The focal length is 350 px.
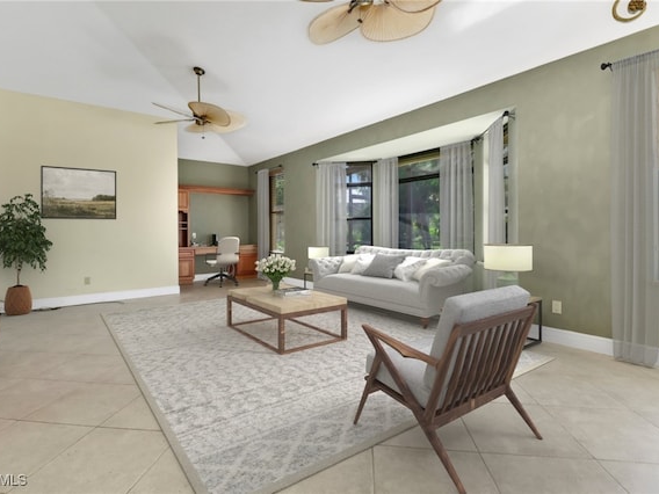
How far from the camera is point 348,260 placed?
5.84 metres

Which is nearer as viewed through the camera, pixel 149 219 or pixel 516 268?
pixel 516 268

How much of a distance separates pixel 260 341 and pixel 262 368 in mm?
696

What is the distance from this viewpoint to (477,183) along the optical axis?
5333 mm

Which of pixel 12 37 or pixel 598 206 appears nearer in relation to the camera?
pixel 598 206

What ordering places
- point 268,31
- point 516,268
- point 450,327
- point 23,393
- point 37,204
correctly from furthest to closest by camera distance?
point 37,204, point 268,31, point 516,268, point 23,393, point 450,327

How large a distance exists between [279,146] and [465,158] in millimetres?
3878

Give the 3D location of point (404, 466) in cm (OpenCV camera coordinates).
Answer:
(37, 109, 176)

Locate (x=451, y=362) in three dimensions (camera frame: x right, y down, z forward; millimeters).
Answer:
(577, 546, 1687)

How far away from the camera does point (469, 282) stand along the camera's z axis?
500 cm

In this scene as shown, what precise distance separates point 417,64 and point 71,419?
460 cm

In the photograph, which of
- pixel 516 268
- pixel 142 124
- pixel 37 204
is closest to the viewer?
pixel 516 268

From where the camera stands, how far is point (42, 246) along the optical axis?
4.98 meters

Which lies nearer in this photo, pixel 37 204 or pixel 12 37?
pixel 12 37

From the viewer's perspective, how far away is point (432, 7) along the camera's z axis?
2290 millimetres

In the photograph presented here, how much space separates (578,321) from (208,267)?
24.1ft

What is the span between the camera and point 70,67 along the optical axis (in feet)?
16.5

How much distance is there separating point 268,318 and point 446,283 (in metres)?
2.25

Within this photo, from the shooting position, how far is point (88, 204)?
18.6ft

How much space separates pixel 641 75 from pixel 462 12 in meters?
1.62

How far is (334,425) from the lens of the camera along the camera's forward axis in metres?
2.12

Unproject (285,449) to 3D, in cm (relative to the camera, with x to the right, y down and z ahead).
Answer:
(-23, 108, 186)

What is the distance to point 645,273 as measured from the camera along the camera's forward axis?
10.1ft
